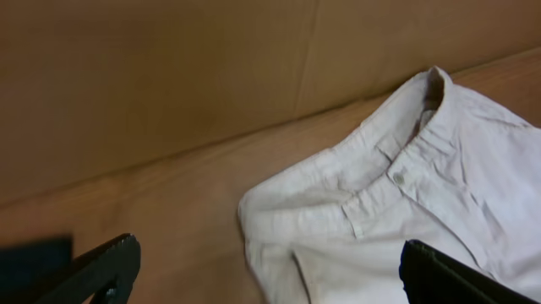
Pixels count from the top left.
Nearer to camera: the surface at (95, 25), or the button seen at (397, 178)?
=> The surface at (95, 25)
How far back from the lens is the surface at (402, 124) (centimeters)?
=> 45.4 centimeters
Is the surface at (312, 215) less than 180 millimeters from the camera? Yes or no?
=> No
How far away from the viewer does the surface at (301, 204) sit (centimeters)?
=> 40.4 centimeters
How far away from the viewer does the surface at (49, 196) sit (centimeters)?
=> 40.1 centimeters
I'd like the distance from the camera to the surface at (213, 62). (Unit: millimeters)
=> 265 millimeters
